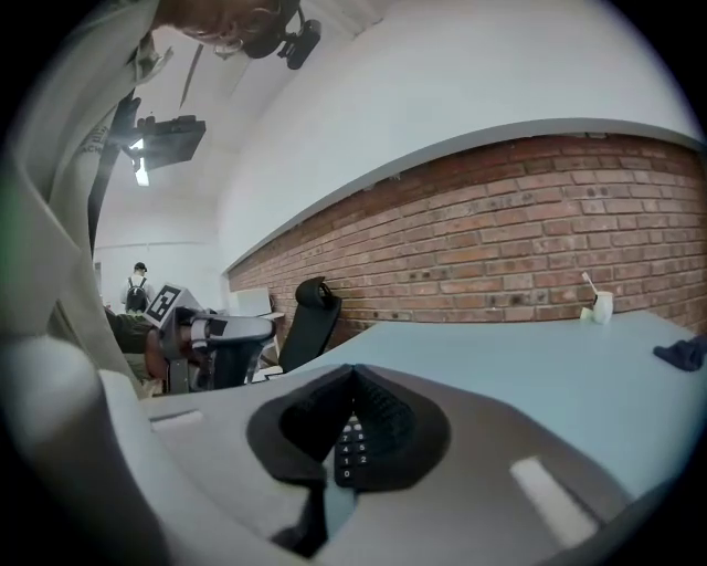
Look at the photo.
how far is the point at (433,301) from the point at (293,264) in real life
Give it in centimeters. 104.7
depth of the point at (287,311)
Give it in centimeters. 140.5
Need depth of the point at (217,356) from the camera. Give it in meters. 0.163
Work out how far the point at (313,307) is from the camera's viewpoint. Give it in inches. 36.0
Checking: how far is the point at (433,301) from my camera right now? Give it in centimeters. 65.7
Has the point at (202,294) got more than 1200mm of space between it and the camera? Yes.
